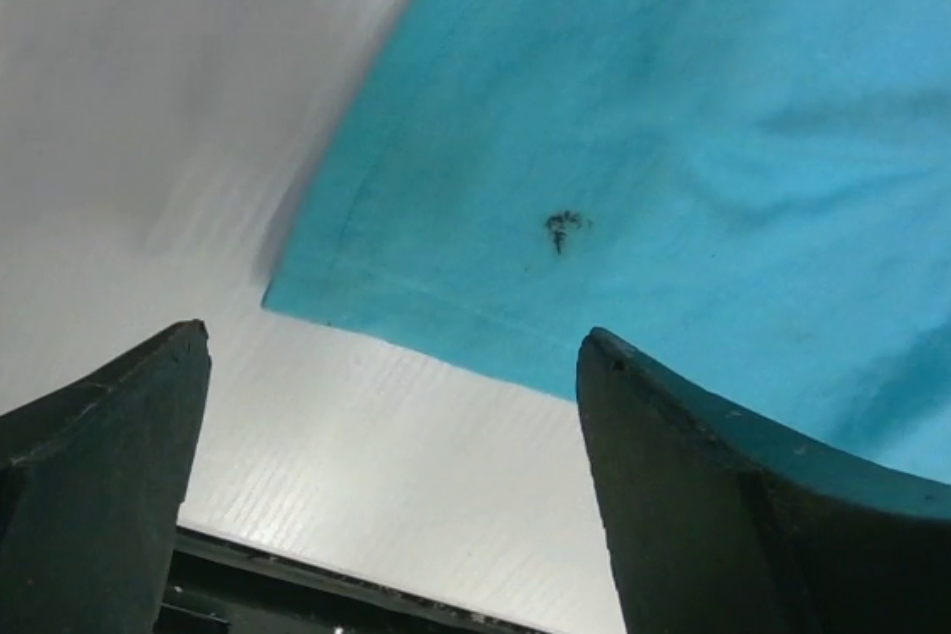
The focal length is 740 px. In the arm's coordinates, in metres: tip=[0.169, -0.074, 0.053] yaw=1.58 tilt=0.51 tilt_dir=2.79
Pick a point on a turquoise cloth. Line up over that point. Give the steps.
Turquoise cloth: pixel (714, 136)
Going straight down, the gripper lands at: (354, 263)
Gap right in the picture ≈ 0.095 m
Gap up in the picture ≈ 0.030 m
Picture right, in the arm's axes = (cos(yaw), sin(yaw)) = (cos(1.58), sin(1.58)) = (-0.009, 1.000)
Picture up, in the arm's axes = (-sin(yaw), cos(yaw)) = (-1.000, -0.009)
Move = gap right × picture right + gap up × picture up = 0.095 × (-0.009, 1.000) + 0.030 × (-1.000, -0.009) = (-0.031, 0.095) m
New position = tip + move = (0.169, -0.074) + (-0.031, 0.095) = (0.138, 0.021) m
Length of the move = √((-0.031)² + 0.095²) = 0.100 m
Already lined up (within 0.02 m)? 0.100 ≥ 0.02, so no
